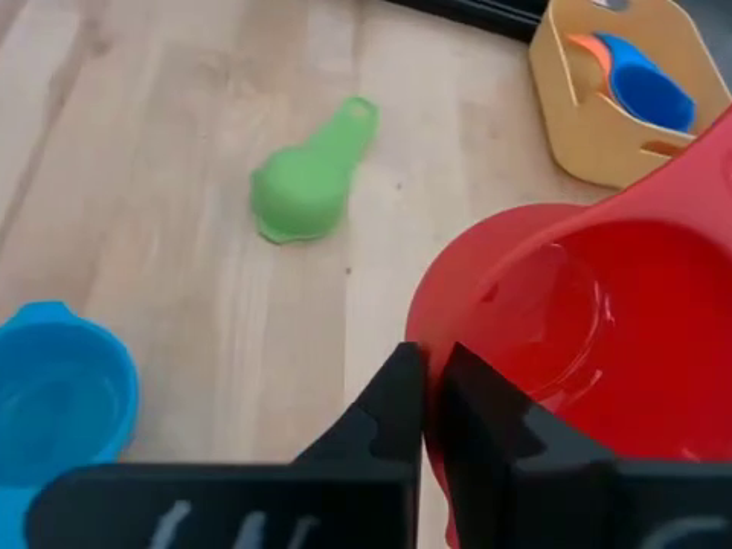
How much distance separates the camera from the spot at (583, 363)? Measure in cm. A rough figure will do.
About 13 centimetres from the camera.
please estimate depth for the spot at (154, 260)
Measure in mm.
The spot at (154, 260) sits about 279 millimetres away.
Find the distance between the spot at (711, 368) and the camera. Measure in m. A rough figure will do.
Looks like 0.11 metres.
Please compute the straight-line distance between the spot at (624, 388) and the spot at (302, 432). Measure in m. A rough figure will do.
The distance is about 0.17 metres.
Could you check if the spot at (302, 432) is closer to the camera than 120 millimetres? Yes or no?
No.
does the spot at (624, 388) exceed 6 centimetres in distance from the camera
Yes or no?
Yes.
